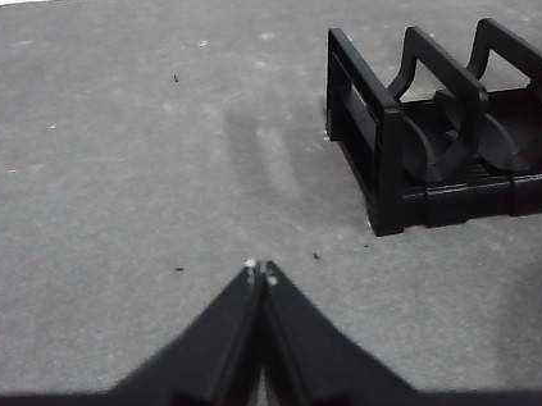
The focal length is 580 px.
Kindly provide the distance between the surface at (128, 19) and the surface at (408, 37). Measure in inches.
Approximately 15 in
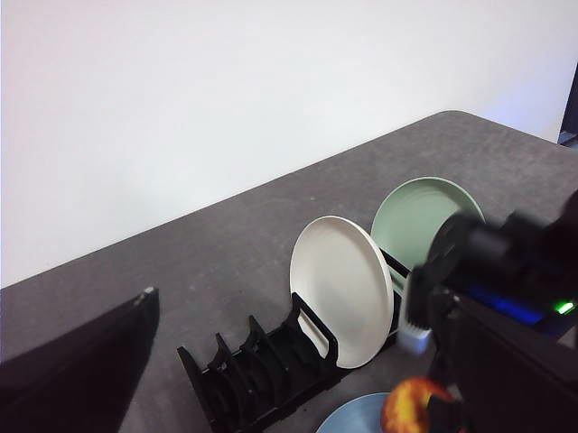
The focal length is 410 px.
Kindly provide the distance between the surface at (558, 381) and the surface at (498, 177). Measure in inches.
Approximately 35 in
